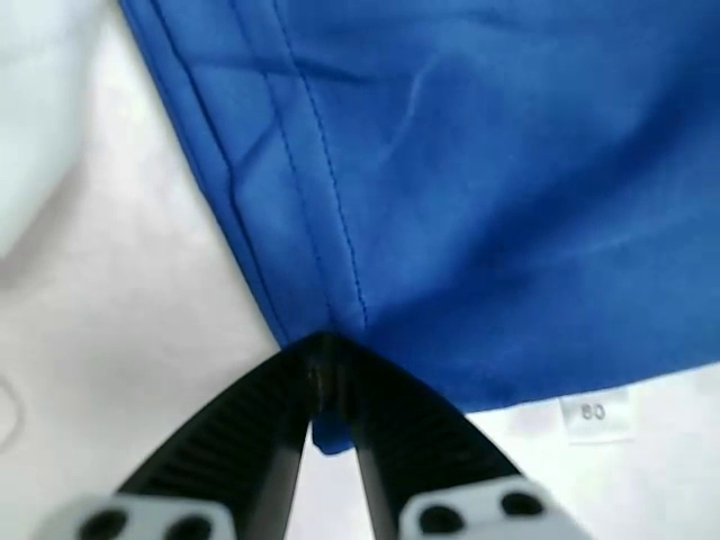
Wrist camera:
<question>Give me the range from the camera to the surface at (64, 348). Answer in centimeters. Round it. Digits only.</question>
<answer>14</answer>
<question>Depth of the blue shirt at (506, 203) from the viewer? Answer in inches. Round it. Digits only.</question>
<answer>5</answer>
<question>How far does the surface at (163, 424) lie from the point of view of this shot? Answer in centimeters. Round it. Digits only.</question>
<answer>14</answer>
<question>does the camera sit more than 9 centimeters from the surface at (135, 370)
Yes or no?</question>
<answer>Yes.</answer>
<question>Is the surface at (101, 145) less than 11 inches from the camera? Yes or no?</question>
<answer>Yes.</answer>
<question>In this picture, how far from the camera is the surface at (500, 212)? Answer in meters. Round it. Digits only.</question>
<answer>0.12</answer>
